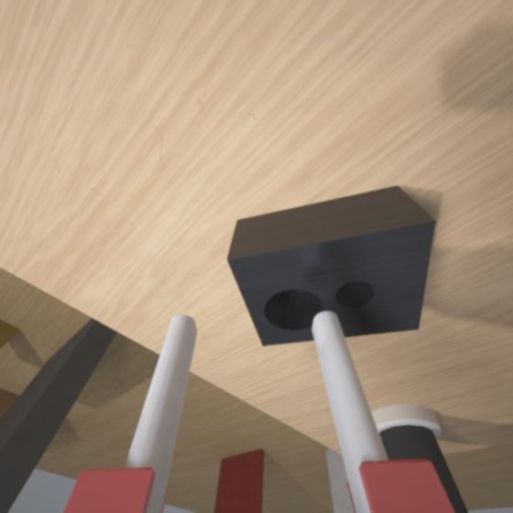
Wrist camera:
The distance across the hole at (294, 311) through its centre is 1.6 inches.
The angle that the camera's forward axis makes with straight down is 36°.
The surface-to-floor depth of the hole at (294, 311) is 1.4 inches.
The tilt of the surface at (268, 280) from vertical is 90°.
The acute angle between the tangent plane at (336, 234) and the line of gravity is 1°.
